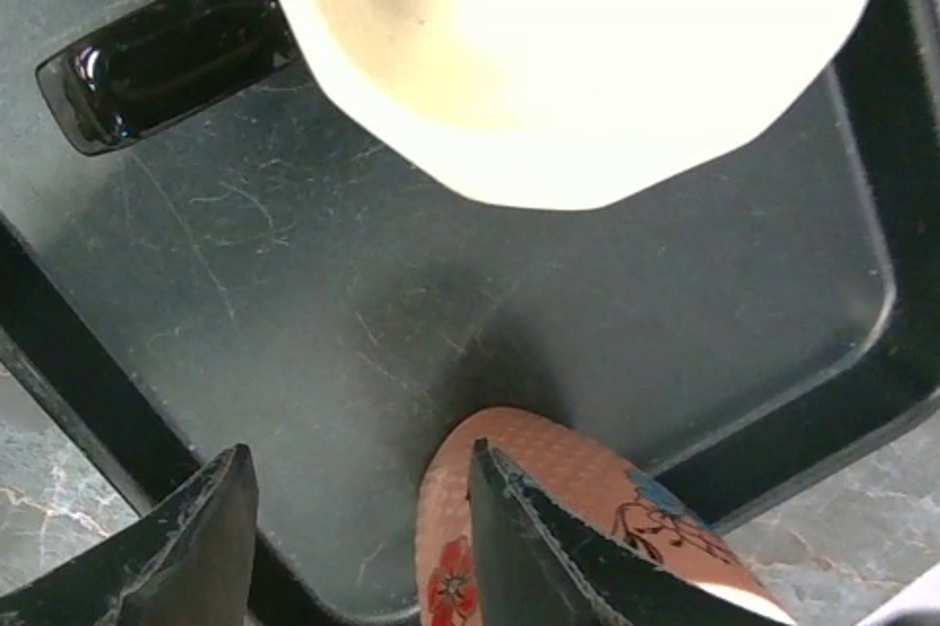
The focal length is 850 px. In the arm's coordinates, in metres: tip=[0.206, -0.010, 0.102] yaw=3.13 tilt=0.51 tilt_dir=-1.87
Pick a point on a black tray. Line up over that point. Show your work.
Black tray: at (328, 287)
Spot straight below the gripper: (310, 294)
Offset right in the picture ≈ 0.006 m
Offset up in the picture ≈ 0.001 m
Picture right, in the arm's axes = (cos(yaw), sin(yaw)) = (cos(3.13), sin(3.13)) = (-1.000, 0.012)
Picture up, in the arm's axes = (-sin(yaw), cos(yaw)) = (-0.012, -1.000)
Move = offset right × picture right + offset up × picture up = 0.006 × (-1.000, 0.012) + 0.001 × (-0.012, -1.000) = (-0.006, -0.001) m
Target = tip + move = (0.206, -0.010) + (-0.006, -0.001) = (0.200, -0.011) m
Distance to move = √((-0.006)² + (-0.001)²) = 0.006 m
Lined up already (within 0.02 m)? 0.006 < 0.02, so yes
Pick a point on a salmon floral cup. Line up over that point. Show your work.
Salmon floral cup: at (448, 583)
Spot straight below the gripper: (310, 294)
Offset right in the picture ≈ 0.025 m
Offset up in the picture ≈ -0.050 m
Picture right, in the arm's axes = (cos(yaw), sin(yaw)) = (cos(3.13), sin(3.13)) = (-1.000, 0.012)
Picture up, in the arm's axes = (-sin(yaw), cos(yaw)) = (-0.012, -1.000)
Move = offset right × picture right + offset up × picture up = 0.025 × (-1.000, 0.012) + (-0.050) × (-0.012, -1.000) = (-0.024, 0.050) m
Target = tip + move = (0.206, -0.010) + (-0.024, 0.050) = (0.182, 0.040) m
Distance to move = √((-0.024)² + 0.050²) = 0.055 m
Lined up already (within 0.02 m)? 0.055 ≥ 0.02, so no
